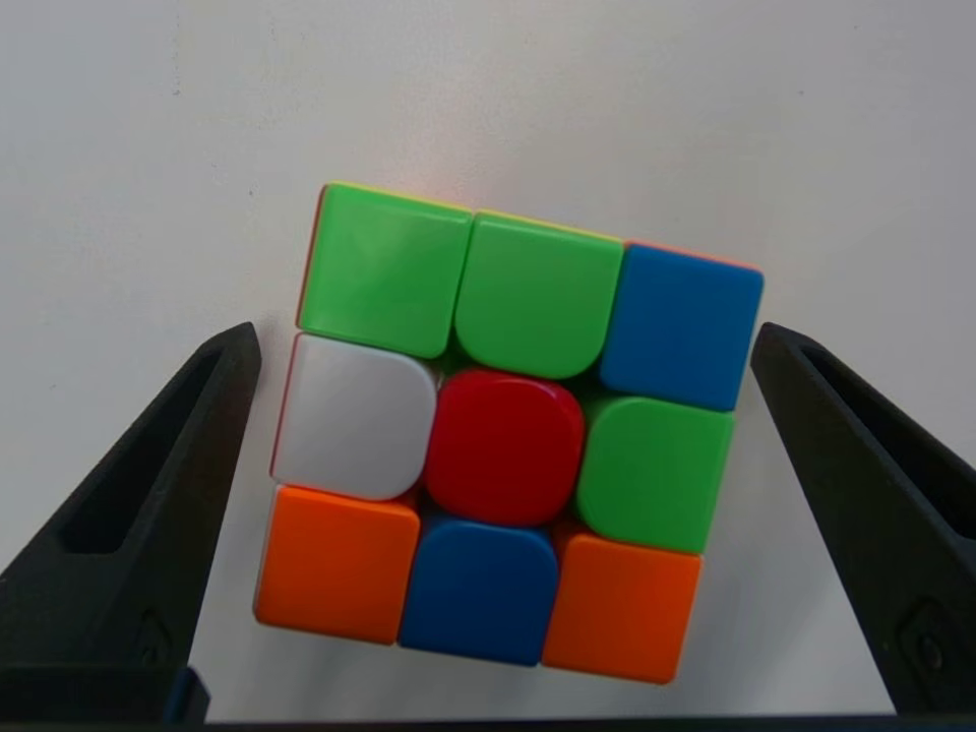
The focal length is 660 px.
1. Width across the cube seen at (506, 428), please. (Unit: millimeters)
Looks like 19 mm.
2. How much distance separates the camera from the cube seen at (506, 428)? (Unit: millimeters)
About 81 mm.
